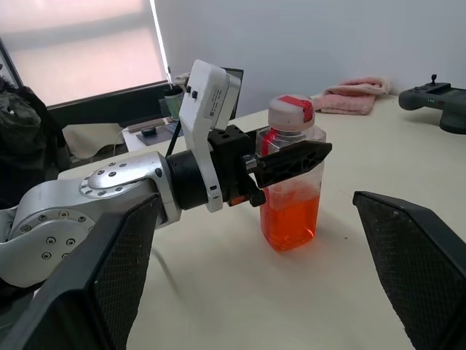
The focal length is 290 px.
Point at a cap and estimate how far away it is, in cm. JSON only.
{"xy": [292, 113], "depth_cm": 22.8}
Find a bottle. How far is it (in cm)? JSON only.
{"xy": [288, 214], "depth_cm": 28.5}
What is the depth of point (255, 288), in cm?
27.0
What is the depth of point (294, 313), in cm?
24.2
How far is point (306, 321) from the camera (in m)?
0.233
